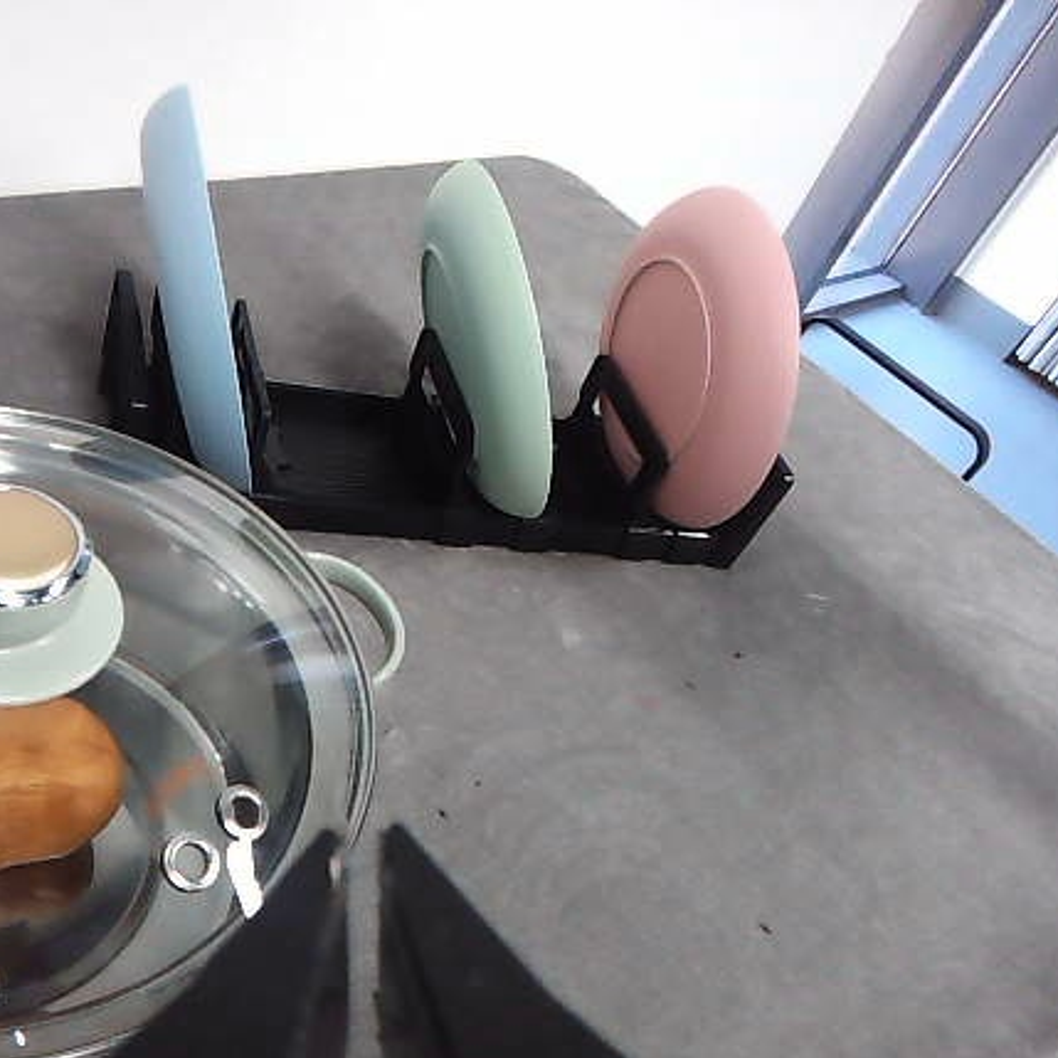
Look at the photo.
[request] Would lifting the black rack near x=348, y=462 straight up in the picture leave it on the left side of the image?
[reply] yes
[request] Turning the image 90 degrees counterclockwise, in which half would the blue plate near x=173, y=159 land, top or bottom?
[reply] bottom
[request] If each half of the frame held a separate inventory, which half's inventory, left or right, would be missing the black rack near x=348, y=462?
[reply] right
